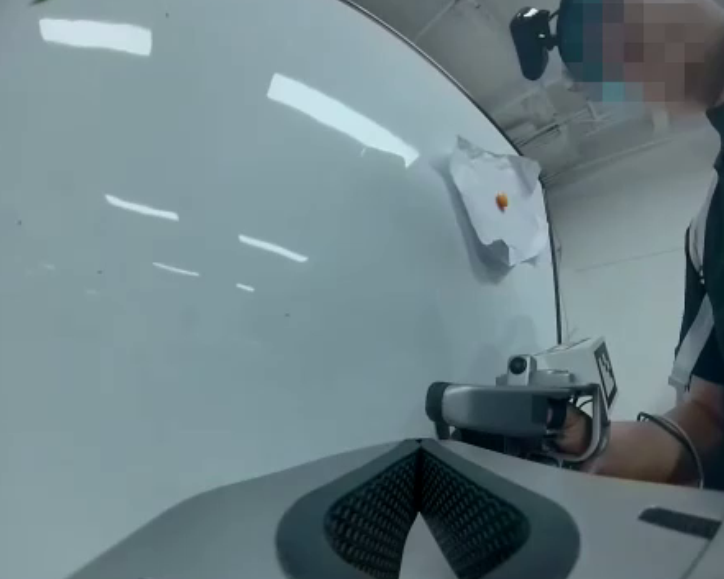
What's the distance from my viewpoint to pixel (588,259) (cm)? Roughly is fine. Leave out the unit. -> 138
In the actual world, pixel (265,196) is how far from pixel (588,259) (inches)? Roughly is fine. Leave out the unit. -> 84
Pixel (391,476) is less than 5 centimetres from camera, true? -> no
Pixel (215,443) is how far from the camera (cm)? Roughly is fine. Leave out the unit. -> 13
